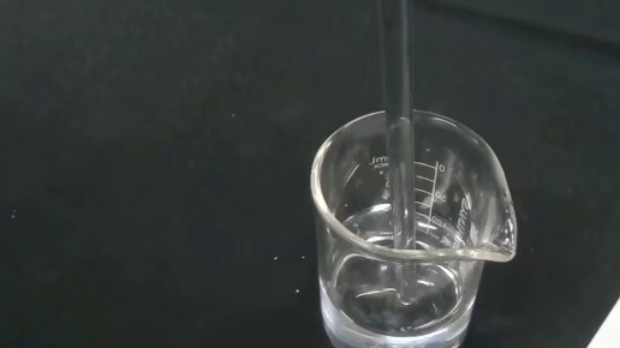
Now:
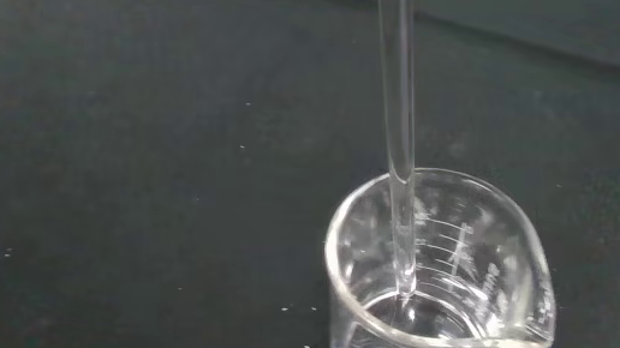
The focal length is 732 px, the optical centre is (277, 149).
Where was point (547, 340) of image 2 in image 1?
[511, 252]
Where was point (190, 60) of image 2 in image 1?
[181, 39]
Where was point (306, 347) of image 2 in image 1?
[297, 290]
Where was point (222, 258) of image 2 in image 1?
[217, 215]
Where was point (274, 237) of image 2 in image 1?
[265, 195]
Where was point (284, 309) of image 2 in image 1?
[275, 257]
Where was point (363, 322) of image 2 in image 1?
[347, 241]
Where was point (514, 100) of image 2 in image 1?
[487, 68]
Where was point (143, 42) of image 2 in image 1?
[136, 23]
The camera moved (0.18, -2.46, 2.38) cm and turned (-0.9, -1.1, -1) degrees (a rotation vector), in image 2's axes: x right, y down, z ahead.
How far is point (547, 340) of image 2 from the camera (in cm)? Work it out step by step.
In image 1: (511, 252)
Lens distortion: small
Without the rotation = (511, 252) rotated by (0.9, 1.1, 1) degrees = (524, 245)
Disparity in y = 245 - 340 = -95 px
Pixels from centre = 245 - 149 = 96 px
Depth = (focal length × move down - pixels from centre × move ahead) / disparity = (732 × (-2.46) - 96 × 2.38) / (-95) = (-1800.72 - 228.48) / (-95) = -2029.2 / (-95) = 21.4 cm
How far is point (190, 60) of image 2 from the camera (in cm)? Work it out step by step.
In image 1: (181, 39)
Lens distortion: small
Without the rotation = (181, 39) rotated by (0.9, 1.1, 1) degrees = (197, 26)
Disparity in y = 26 - 60 = -34 px
Pixels from centre = 26 - 149 = -123 px
Depth = (focal length × move down - pixels from centre × move ahead) / disparity = (732 × (-2.46) - (-123) × 2.38) / (-34) = (-1800.72 - (-292.74)) / (-34) = -1507.98 / (-34) = 44.4 cm
